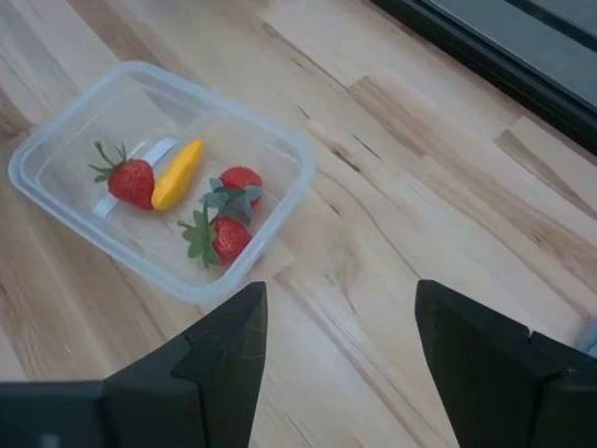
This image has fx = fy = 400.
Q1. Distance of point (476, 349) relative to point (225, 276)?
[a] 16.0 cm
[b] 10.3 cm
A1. a

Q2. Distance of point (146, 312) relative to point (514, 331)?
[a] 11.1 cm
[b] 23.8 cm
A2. b

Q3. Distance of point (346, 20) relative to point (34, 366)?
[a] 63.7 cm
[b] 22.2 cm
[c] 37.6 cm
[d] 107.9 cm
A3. c

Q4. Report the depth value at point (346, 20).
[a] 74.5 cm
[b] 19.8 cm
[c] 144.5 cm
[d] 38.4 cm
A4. d

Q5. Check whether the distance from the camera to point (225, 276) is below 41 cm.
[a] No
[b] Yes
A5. b

